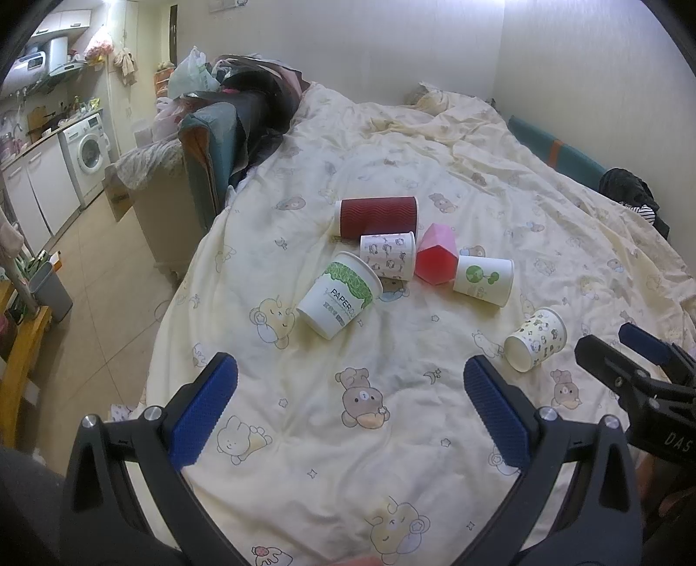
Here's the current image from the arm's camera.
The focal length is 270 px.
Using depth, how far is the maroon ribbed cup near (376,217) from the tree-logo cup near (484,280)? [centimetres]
roughly 18.3 cm
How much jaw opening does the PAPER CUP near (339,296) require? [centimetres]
I'd say 6.0 cm.
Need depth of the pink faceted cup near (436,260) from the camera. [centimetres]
Estimated at 36.4 cm.
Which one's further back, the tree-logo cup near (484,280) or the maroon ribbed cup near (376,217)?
Farther: the maroon ribbed cup
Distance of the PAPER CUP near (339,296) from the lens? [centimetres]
Somewhere near 28.1 cm.
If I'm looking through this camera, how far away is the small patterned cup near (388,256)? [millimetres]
Depth: 344 mm.
